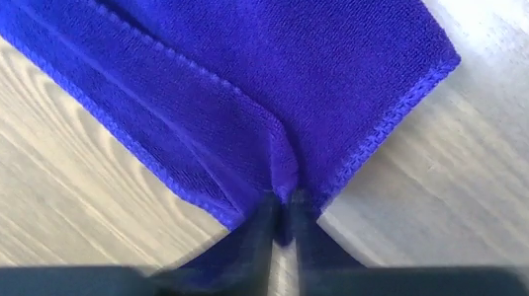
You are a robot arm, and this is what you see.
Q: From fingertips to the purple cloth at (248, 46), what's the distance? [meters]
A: About 0.062 m
